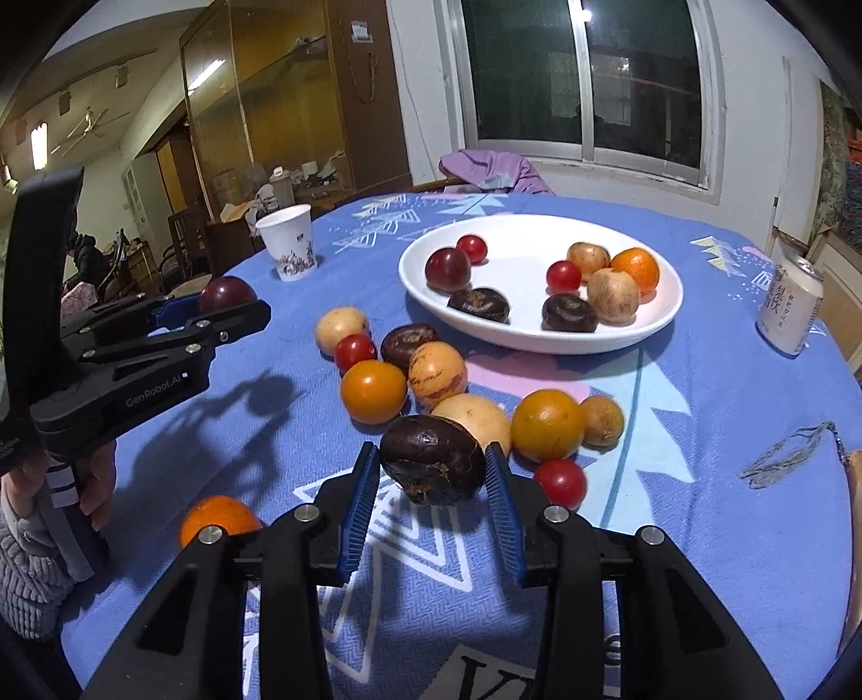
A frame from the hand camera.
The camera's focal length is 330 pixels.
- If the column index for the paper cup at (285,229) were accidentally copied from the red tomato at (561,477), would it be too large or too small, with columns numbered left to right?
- Too large.
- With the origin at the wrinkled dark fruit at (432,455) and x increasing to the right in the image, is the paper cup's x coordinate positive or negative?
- Negative.
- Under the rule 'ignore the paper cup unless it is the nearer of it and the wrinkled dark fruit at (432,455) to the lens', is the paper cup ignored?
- Yes.
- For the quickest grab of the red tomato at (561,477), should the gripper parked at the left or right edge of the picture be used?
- Right.
